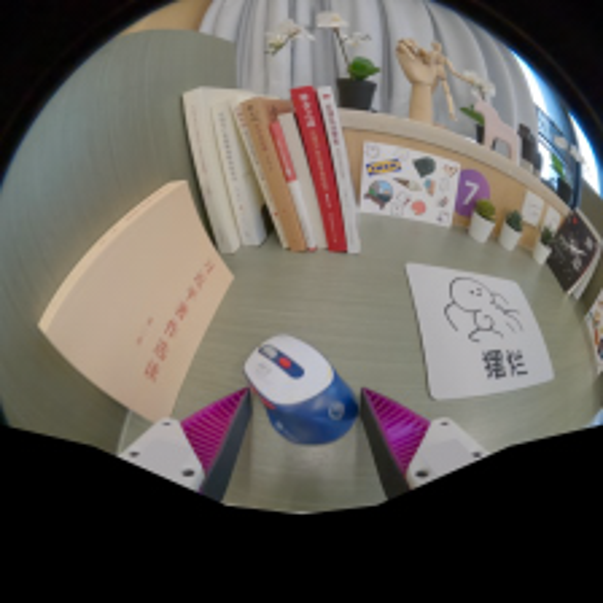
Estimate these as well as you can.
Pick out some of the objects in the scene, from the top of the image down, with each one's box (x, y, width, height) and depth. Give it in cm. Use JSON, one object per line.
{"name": "red book", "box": [291, 86, 56, 164], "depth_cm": 25.2}
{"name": "white book", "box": [318, 86, 43, 167], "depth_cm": 20.0}
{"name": "white book", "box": [183, 86, 57, 167], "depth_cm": 22.5}
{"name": "brown book", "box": [240, 97, 67, 153], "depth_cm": 20.5}
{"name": "white book", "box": [210, 100, 57, 145], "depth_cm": 30.7}
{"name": "white book", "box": [277, 113, 51, 135], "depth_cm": 21.9}
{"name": "sticker sheet", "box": [361, 140, 99, 86], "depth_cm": 39.3}
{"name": "purple round sticker", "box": [455, 170, 35, 48], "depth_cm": 35.9}
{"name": "beige book", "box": [38, 180, 194, 243], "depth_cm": 16.1}
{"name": "small potted succulent", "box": [468, 199, 27, 43], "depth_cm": 35.7}
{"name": "sticker sheet", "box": [406, 264, 149, 137], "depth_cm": 23.5}
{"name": "blue and white computer mouse", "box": [245, 334, 113, 110], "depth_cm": 16.1}

